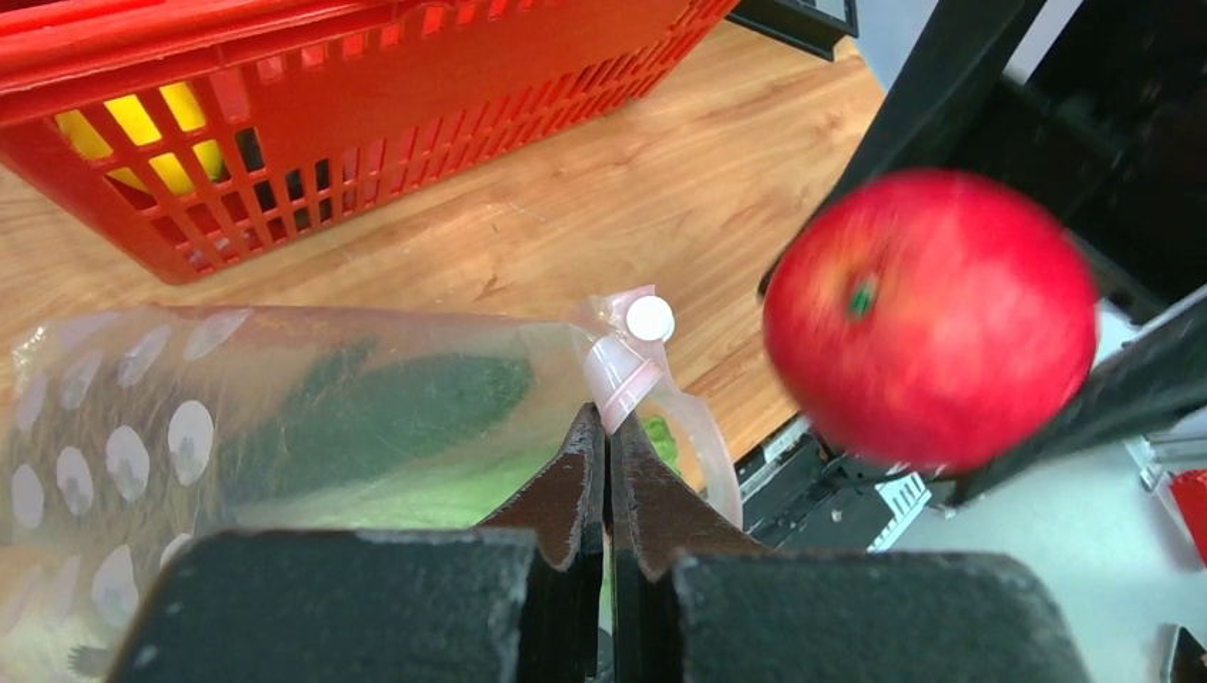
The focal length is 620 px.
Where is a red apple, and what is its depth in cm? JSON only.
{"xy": [933, 319], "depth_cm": 13.0}
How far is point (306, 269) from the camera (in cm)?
38.3
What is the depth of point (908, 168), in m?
0.176
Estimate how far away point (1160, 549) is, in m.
0.638
